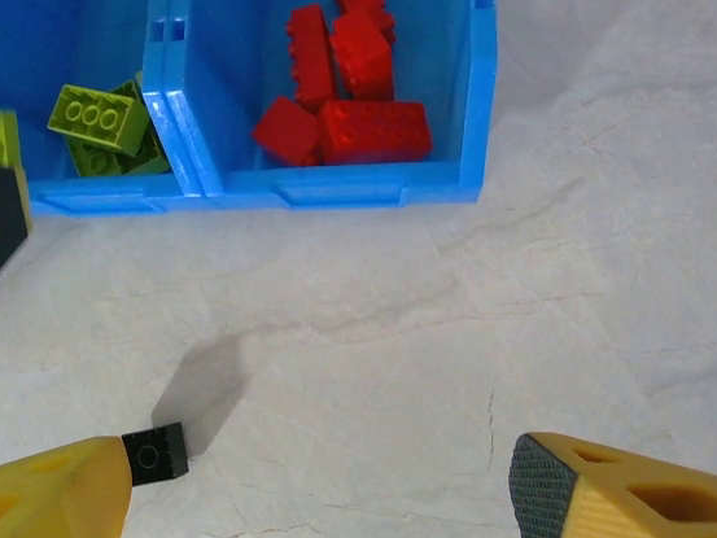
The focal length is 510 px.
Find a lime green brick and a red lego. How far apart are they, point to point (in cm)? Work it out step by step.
Lime green brick: pixel (109, 121), depth ~ 32.6 cm
Red lego: pixel (363, 132), depth ~ 28.7 cm
Difference across the image ~ 16.1 cm
Depth difference = 32.6 - 28.7 = 3.9 cm
Straight-line distance = sqrt(difference across the image**2 + depth difference**2) = sqrt(16.1**2 + 3.9**2) = 16.6 cm
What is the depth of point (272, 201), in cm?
29.7
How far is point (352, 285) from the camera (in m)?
0.322
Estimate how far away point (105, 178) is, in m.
0.306
